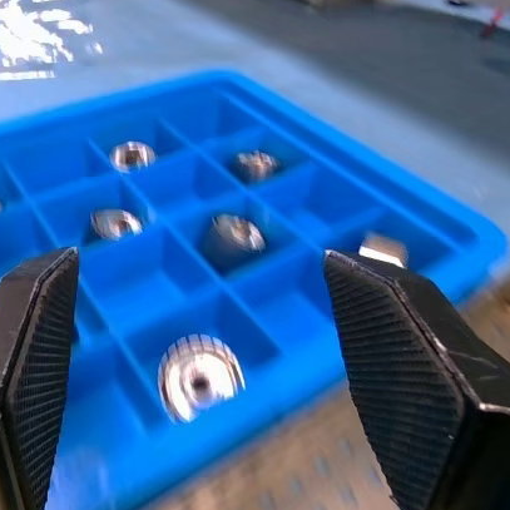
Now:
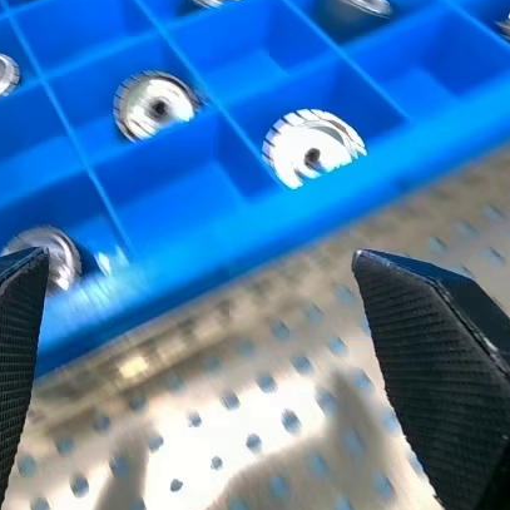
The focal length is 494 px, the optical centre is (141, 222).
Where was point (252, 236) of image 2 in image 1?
[134, 483]
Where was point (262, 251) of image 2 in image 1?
[145, 498]
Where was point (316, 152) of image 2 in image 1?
[205, 381]
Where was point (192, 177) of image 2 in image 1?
[90, 402]
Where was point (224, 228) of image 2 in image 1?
[107, 476]
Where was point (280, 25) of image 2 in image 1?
[173, 255]
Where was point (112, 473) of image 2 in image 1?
out of view
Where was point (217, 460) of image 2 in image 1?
out of view
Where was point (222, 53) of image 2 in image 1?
[123, 277]
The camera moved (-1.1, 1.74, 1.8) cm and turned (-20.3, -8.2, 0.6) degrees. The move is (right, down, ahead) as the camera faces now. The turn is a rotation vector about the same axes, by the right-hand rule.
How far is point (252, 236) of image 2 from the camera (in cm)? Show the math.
Same point in image 1: (134, 483)
Lens distortion: small
Without the rotation = (134, 483) rotated by (20.3, 8.2, -0.6) degrees = (204, 288)
Parallax in y = 288 − 236 = 52 px
Pixels from centre = 288 − 222 = 66 px
Depth = (focal length × move down − pixels from centre × move ahead) ÷ parallax = (494 × 1.74 − 66 × 1.8) ÷ 52 = (859.56 − 118.8) ÷ 52 = 740.76 ÷ 52 = 14.2 cm
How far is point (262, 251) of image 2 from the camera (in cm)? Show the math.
Same point in image 1: (145, 498)
Lens distortion: small
Without the rotation = (145, 498) rotated by (20.3, 8.2, -0.6) degrees = (214, 300)
Parallax in y = 300 − 251 = 49 px
Pixels from centre = 300 − 222 = 78 px
Depth = (focal length × move down − pixels from centre × move ahead) ÷ parallax = (494 × 1.74 − 78 × 1.8) ÷ 49 = (859.56 − 140.4) ÷ 49 = 719.16 ÷ 49 = 14.7 cm
